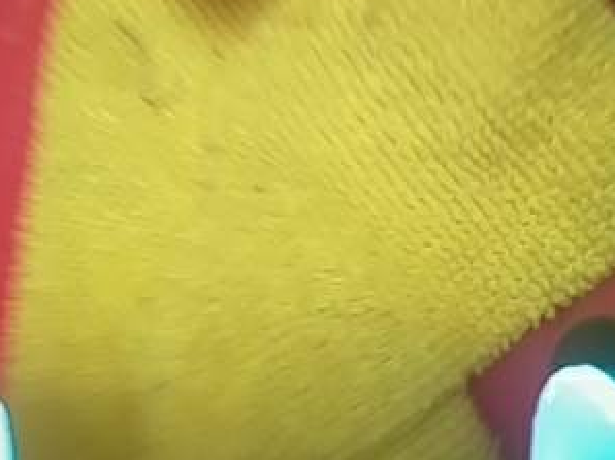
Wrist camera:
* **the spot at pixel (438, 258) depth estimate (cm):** 10.6
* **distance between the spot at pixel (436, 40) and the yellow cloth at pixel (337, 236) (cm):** 3.3
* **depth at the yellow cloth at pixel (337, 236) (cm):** 10.6
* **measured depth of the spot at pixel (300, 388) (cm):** 10.4
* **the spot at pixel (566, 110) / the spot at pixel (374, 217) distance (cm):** 3.2
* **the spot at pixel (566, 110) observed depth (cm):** 10.0
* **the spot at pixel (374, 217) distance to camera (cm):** 10.7
